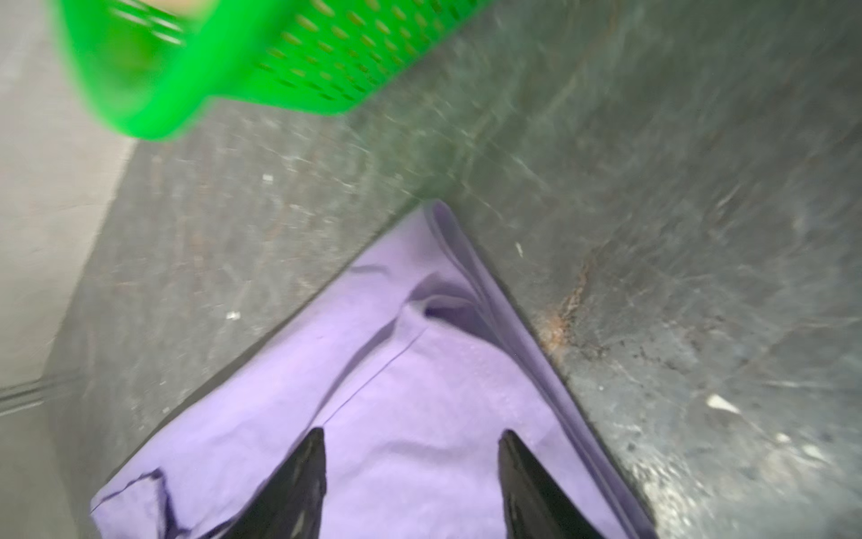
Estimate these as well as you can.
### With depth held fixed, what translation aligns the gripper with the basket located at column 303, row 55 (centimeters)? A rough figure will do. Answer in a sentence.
For a straight-on approach to the basket, shift the end effector 4 cm to the left and 10 cm up.

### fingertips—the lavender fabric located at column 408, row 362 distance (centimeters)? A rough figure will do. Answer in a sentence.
The lavender fabric lies roughly 7 cm from the fingertips.

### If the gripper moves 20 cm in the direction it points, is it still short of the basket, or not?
No

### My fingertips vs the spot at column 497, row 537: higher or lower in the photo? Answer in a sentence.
The fingertips are higher in the photo.

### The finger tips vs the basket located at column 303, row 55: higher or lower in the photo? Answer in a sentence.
In the photo, the finger tips appear lower than the basket located at column 303, row 55.

